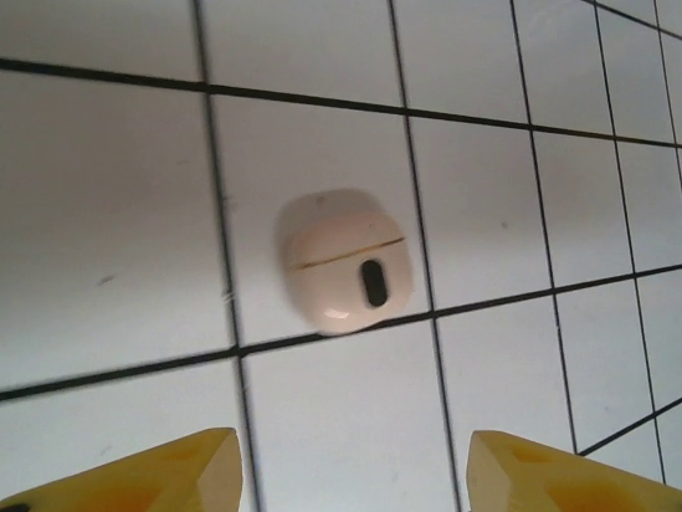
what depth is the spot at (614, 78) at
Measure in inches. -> About 14 inches.
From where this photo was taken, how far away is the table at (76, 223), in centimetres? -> 16 centimetres or so.
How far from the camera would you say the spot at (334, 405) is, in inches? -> It's 8 inches away.
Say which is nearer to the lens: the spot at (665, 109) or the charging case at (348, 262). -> Going with the charging case at (348, 262).
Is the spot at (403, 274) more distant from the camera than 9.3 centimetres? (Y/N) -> Y
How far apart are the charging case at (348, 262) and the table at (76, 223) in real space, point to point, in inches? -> That's roughly 4 inches.
